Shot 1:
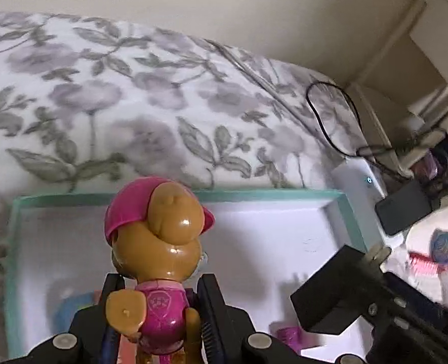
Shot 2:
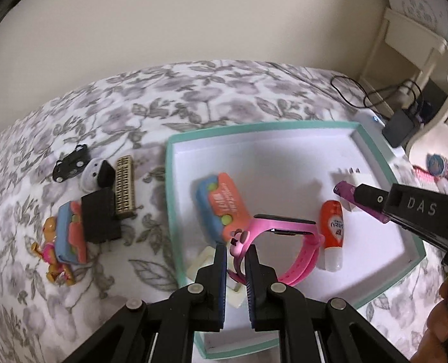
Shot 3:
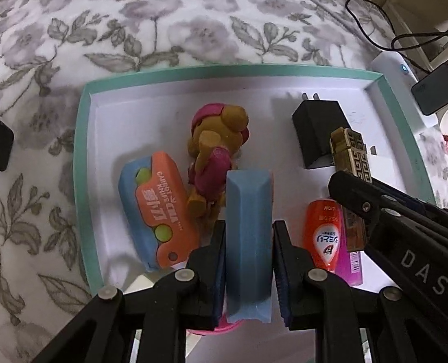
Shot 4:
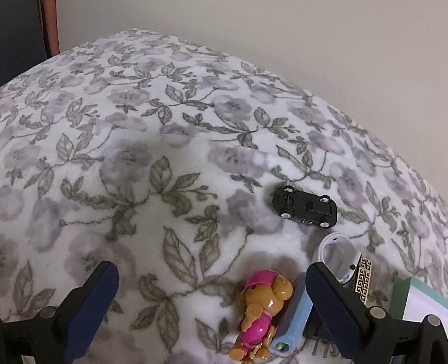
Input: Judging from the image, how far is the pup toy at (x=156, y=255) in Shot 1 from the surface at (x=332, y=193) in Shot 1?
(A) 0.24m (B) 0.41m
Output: A
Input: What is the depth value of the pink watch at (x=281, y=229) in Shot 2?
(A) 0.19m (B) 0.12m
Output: B
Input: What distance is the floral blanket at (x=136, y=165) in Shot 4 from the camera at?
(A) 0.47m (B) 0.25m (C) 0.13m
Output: B
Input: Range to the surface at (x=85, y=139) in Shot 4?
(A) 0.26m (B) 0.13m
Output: A
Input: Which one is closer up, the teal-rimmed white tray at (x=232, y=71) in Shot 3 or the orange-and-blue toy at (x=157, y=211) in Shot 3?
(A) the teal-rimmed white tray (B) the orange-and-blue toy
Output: B
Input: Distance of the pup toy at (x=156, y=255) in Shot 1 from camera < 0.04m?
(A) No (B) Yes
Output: A
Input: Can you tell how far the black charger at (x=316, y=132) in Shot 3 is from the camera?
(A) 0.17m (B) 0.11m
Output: A
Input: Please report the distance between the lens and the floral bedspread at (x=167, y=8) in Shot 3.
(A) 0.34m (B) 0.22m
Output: B
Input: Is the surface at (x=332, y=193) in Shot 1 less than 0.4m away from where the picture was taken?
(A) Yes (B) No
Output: A
